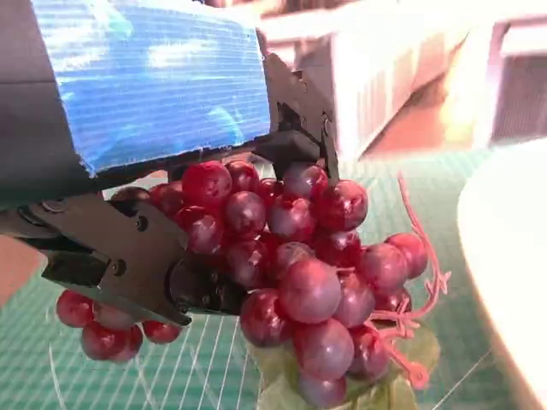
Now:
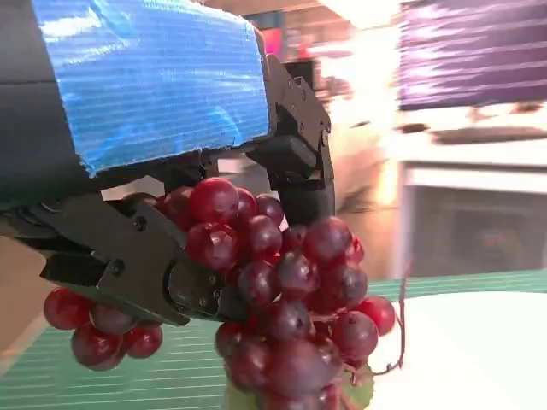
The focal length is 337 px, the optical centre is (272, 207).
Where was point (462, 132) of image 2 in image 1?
out of view
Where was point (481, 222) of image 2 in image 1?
out of view
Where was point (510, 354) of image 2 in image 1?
out of view
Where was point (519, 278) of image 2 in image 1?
out of view
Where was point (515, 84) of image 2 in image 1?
out of view
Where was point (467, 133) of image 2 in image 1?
out of view
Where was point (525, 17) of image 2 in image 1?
out of view
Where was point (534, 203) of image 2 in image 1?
out of view
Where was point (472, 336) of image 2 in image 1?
out of view
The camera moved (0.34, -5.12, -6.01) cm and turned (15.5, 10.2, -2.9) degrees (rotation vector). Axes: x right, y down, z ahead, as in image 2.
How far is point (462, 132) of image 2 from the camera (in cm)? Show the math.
Match in image 1: out of view, so can't triangulate
Depth by eye ≈ 128.5 cm
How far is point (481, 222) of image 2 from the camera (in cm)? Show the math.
Match in image 1: out of view, so can't triangulate
Depth by eye ≈ 131.2 cm
